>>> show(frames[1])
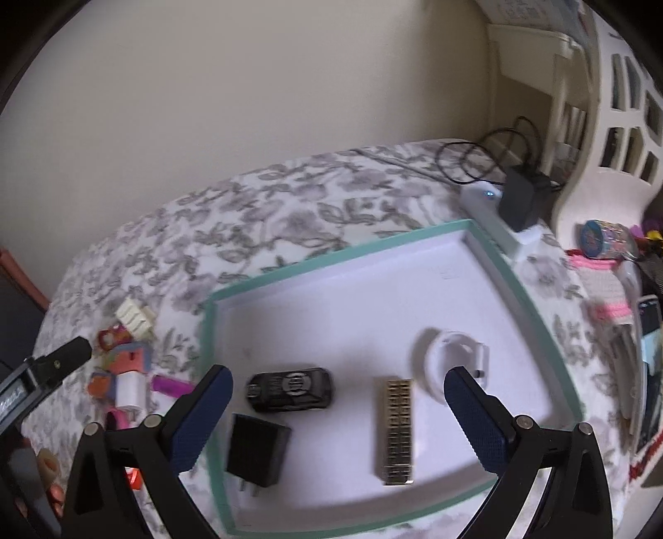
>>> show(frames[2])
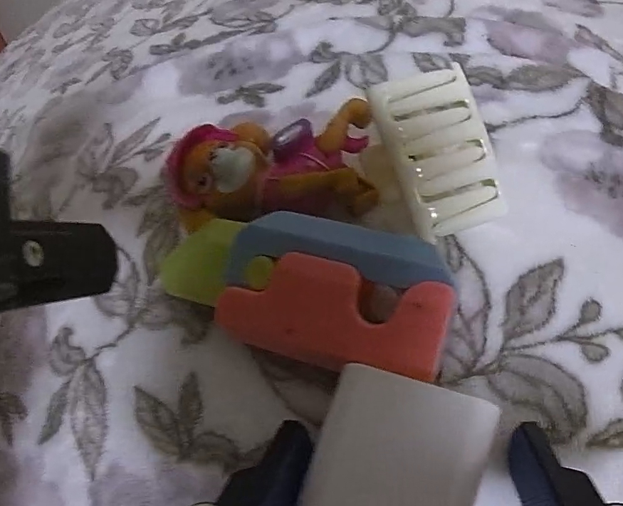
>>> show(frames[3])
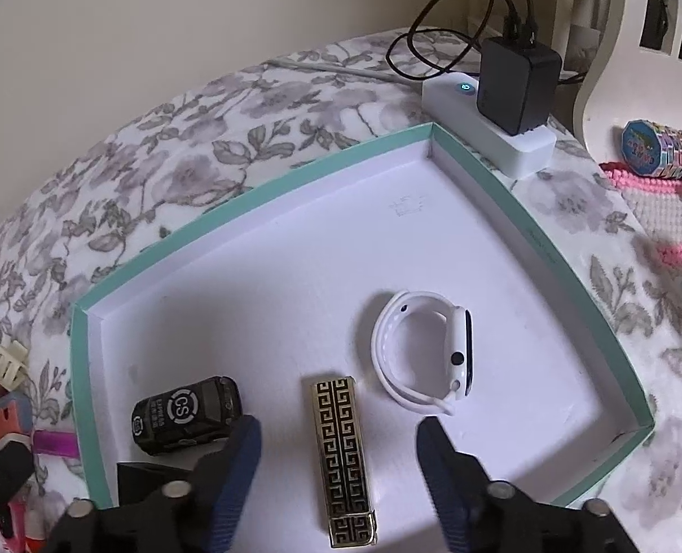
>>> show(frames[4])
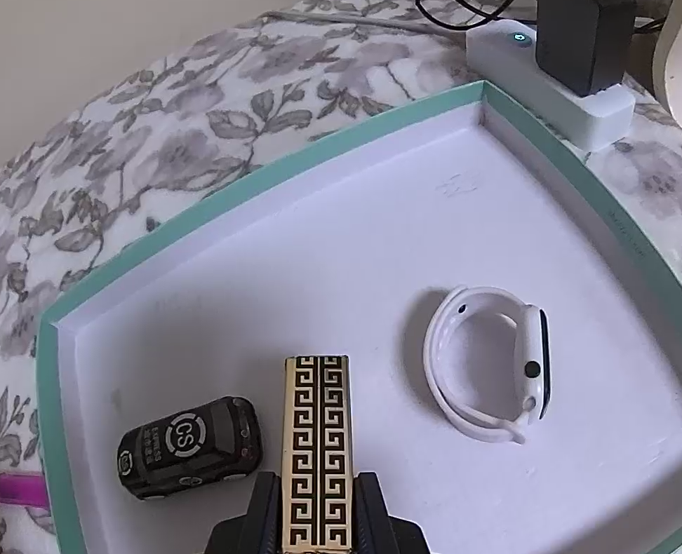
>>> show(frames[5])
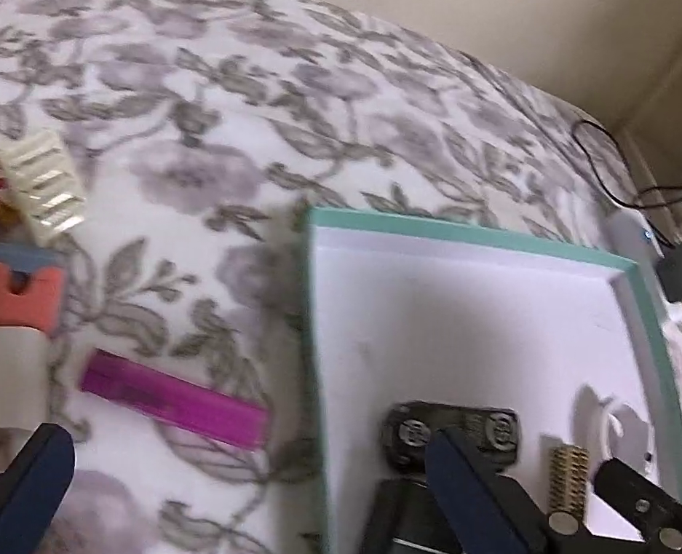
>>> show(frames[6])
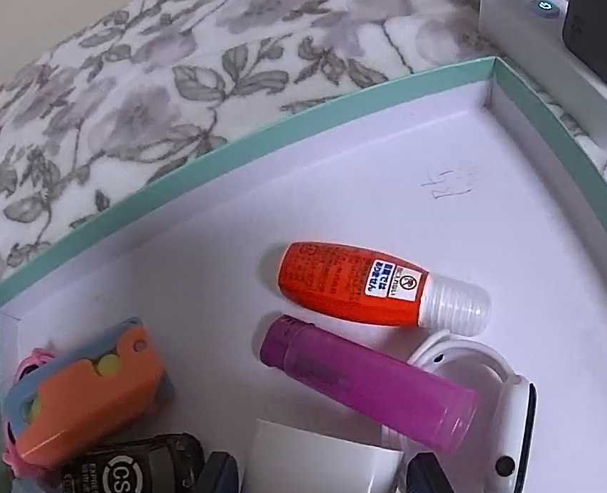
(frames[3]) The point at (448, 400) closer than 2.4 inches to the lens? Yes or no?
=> no
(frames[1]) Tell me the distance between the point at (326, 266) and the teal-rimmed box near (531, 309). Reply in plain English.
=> The point at (326, 266) and the teal-rimmed box near (531, 309) sit about 7.9 inches from each other.
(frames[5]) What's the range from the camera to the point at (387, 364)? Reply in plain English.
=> The camera sees the point at (387, 364) at a depth of 8.7 inches.
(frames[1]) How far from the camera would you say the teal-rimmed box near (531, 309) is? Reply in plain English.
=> Seen from the camera, the teal-rimmed box near (531, 309) lies at a depth of 7.0 inches.
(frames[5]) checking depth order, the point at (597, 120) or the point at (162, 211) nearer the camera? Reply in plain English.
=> Comparing the point at (597, 120) and the point at (162, 211), the smaller distance from the camera belongs to the point at (162, 211).
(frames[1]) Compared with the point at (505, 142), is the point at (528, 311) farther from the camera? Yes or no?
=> no
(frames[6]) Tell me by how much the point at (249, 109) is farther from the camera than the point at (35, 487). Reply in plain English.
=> The depth gap between the point at (35, 487) and the farther point at (249, 109) is 4.7 inches.
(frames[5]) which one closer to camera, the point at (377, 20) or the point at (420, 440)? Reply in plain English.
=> Of the point at (377, 20) and the point at (420, 440), the shallower in depth is the point at (420, 440).
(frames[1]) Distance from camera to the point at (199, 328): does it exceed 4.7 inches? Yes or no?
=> yes
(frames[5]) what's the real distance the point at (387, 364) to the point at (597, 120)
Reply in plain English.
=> The point at (387, 364) and the point at (597, 120) are 23.2 inches apart.
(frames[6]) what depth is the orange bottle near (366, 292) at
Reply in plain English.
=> Measured from the camera, the orange bottle near (366, 292) is 5.8 inches away.
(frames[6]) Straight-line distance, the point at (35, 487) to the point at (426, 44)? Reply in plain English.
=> A straight line from the point at (35, 487) to the point at (426, 44) would be 11.2 inches long.
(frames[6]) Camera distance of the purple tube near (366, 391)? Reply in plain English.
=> The distance between the lens and the purple tube near (366, 391) is 4.9 inches.
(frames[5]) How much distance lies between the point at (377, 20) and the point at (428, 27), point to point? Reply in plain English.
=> Measured point to point, the point at (377, 20) and the point at (428, 27) are 3.0 inches apart.
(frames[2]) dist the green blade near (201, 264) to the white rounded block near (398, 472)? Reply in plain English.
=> Measured point to point, the green blade near (201, 264) and the white rounded block near (398, 472) are 3.5 inches apart.
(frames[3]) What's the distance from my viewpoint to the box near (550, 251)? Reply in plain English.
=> In camera coordinates, the box near (550, 251) has a depth of 6.5 inches.
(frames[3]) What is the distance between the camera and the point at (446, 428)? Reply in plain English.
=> The image puts the point at (446, 428) at a depth of 6.0 inches.
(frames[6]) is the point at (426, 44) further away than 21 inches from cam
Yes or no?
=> no
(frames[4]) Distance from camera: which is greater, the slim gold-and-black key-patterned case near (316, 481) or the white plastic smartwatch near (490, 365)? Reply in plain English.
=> Seen from the camera, of the slim gold-and-black key-patterned case near (316, 481) and the white plastic smartwatch near (490, 365) the further one is the white plastic smartwatch.
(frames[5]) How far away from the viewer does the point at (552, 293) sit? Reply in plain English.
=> In camera coordinates, the point at (552, 293) has a depth of 11.7 inches.
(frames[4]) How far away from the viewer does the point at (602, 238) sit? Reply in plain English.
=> From where the picture was taken, the point at (602, 238) is about 7.1 inches away.
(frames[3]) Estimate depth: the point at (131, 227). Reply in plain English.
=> The scene depth at the point at (131, 227) is 10.7 inches.
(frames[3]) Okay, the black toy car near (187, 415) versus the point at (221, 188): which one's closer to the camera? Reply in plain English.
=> Of the two, the black toy car near (187, 415) and the point at (221, 188), the one nearest the camera is the black toy car near (187, 415).
